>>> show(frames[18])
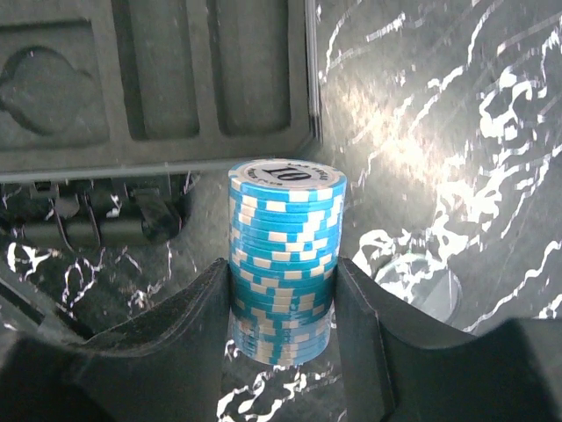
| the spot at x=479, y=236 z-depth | 263 mm |
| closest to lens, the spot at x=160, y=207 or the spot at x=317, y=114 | The spot at x=317, y=114 |
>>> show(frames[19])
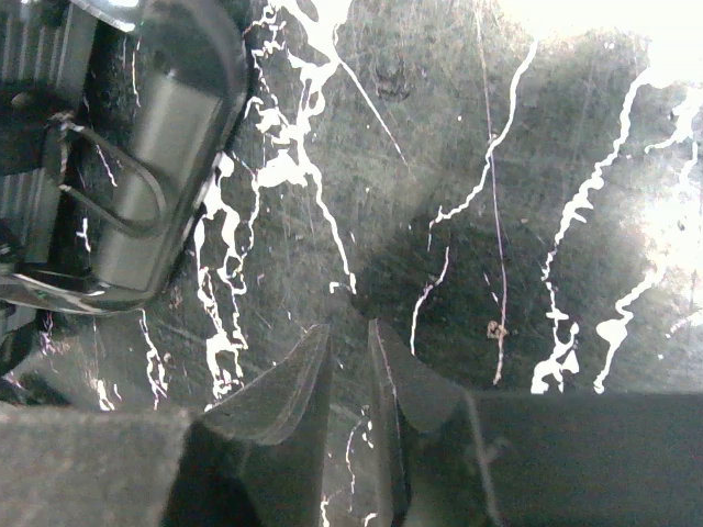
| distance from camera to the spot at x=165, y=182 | 164 mm |
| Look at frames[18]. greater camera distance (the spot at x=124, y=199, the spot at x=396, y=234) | The spot at x=396, y=234 |
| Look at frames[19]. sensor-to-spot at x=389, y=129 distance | 140 mm |
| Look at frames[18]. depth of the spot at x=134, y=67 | 222 mm |
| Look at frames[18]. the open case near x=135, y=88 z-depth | 222 mm |
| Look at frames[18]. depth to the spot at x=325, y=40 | 247 mm |
